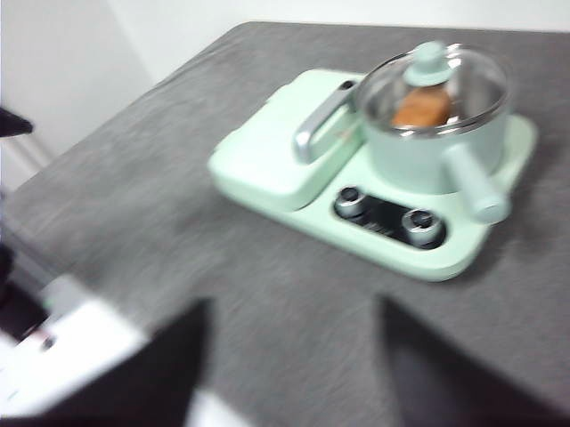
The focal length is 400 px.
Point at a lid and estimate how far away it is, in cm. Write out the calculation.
Location: (472, 76)
Edge pixels: (358, 89), (509, 89)
Apparent size = 509 − 358 = 151 px
Actual size ≈ 15.3 cm
Depth = focal length × actual size ÷ apparent size = 400 × 15.3 ÷ 151 = 40.5 cm
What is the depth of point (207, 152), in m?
0.72
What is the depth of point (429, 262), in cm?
39.0
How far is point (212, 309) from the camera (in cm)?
48.8
